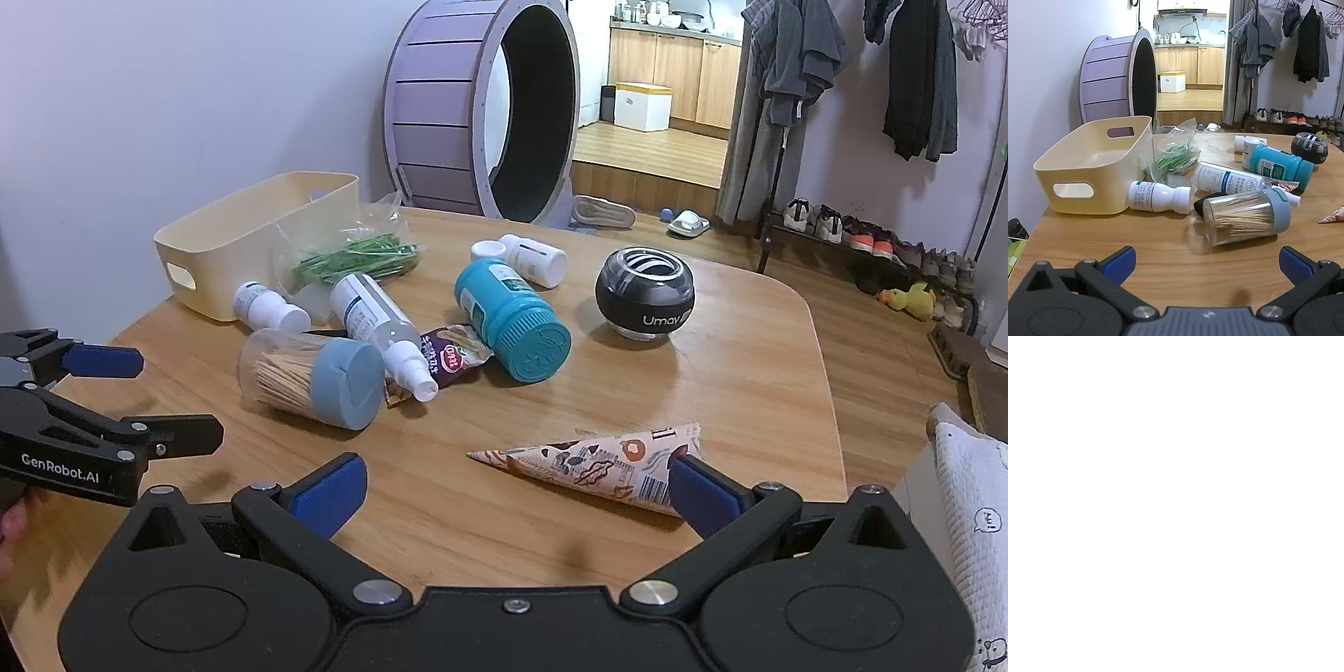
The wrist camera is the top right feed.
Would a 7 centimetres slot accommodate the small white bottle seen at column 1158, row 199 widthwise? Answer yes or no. Yes
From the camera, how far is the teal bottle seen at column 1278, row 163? 30.0 centimetres
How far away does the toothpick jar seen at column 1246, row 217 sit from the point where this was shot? 20.5 centimetres
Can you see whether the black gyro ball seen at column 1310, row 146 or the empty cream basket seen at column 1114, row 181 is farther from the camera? The black gyro ball
